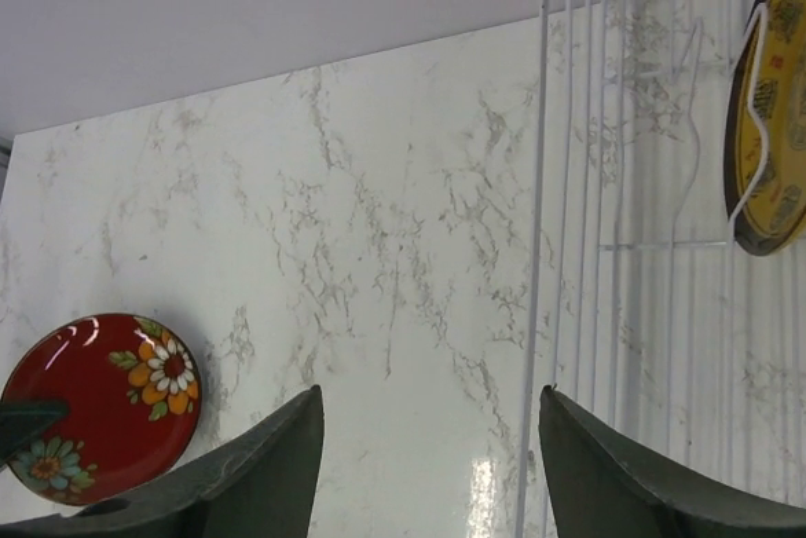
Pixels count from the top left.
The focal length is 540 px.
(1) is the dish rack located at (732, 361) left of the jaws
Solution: no
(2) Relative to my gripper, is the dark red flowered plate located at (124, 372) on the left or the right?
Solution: left
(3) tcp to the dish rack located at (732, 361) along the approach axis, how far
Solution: 10.1 centimeters
